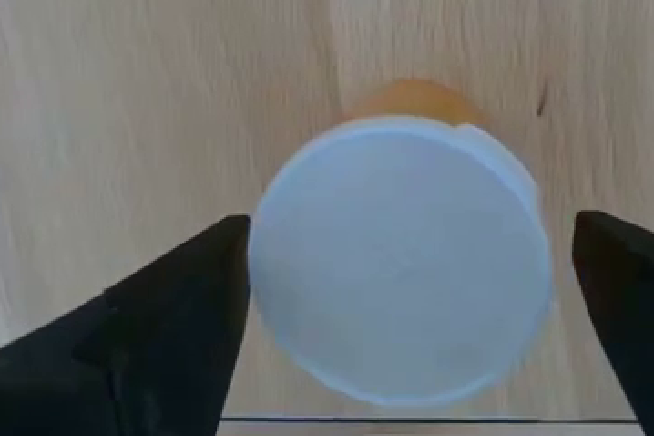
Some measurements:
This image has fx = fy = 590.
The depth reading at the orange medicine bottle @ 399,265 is 8.6 cm.
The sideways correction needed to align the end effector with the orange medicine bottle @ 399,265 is 0.5 cm to the left.
